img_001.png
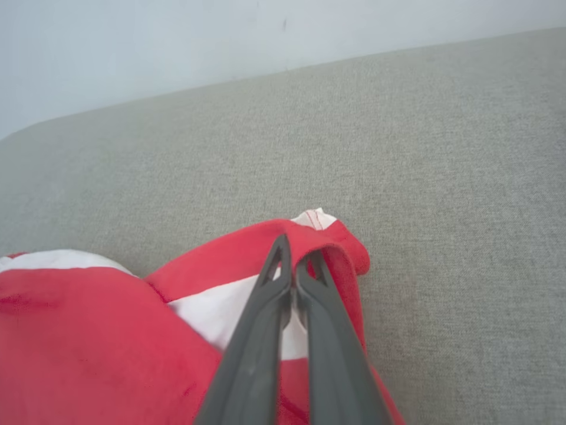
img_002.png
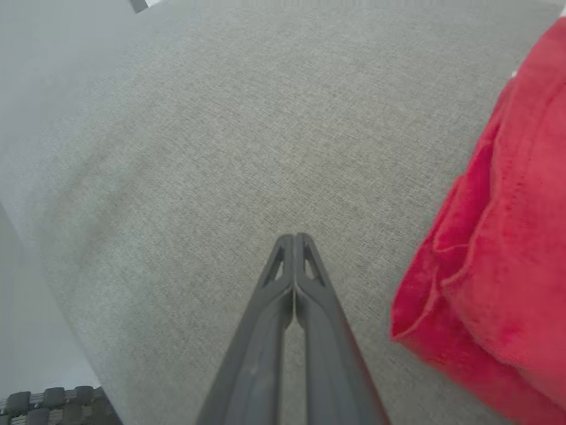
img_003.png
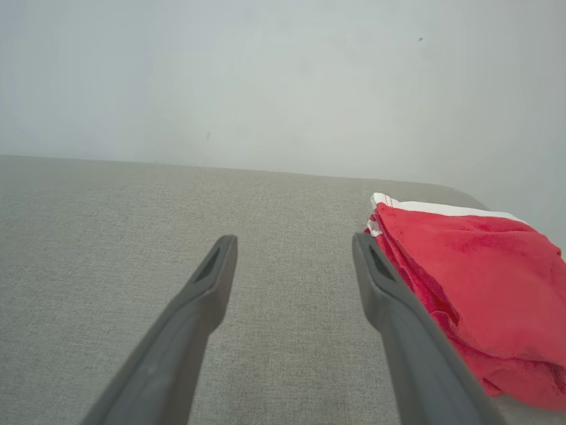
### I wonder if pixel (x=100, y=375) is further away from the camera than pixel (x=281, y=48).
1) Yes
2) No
2

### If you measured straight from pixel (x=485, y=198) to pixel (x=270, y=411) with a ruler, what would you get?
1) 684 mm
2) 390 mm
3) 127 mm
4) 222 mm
1

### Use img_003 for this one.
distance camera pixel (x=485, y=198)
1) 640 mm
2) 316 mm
1

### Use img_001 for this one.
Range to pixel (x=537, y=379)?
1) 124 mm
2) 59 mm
1

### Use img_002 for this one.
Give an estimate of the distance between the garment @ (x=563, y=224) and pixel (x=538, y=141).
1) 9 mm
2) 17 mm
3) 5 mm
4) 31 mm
4

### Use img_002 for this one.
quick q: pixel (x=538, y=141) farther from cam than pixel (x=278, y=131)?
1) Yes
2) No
2

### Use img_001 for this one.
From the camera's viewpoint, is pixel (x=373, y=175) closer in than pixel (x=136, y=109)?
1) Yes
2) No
1

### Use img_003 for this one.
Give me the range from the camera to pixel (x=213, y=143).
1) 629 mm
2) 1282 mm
1

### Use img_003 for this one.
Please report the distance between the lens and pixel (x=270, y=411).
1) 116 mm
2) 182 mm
2

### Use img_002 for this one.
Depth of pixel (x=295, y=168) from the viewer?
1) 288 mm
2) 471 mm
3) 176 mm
3

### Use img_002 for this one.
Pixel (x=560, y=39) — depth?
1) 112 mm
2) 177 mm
1

